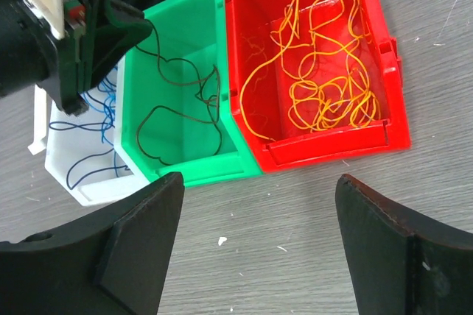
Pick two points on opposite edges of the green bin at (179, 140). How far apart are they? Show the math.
Physical size: about 18.2 cm
Edge pixels: (160, 3), (197, 185)
Size in pixels = sqrt((197 - 160)^2 + (185 - 3)^2) = 186 px
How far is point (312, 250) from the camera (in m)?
0.273
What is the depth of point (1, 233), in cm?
50.0
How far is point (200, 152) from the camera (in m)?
0.348
